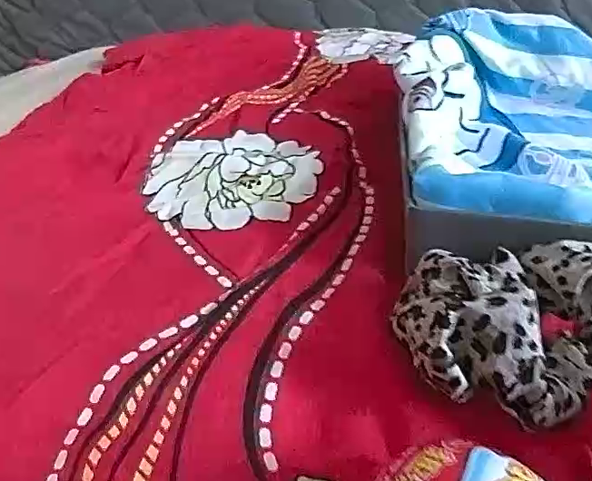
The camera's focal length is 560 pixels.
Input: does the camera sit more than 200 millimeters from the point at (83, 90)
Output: yes
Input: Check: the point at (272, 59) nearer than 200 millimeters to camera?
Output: no
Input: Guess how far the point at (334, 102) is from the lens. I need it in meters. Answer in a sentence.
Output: In camera coordinates, the point at (334, 102) has a depth of 0.359 meters.
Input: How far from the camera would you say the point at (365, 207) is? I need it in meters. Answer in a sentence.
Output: In this image, the depth of the point at (365, 207) is roughly 0.259 meters.
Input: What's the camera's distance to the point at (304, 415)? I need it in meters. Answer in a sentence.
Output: From the viewpoint of this photo, the point at (304, 415) is 0.167 meters away.
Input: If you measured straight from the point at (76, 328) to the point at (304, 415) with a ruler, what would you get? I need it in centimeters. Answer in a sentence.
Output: The actual distance between the point at (76, 328) and the point at (304, 415) is close to 9.0 centimeters.
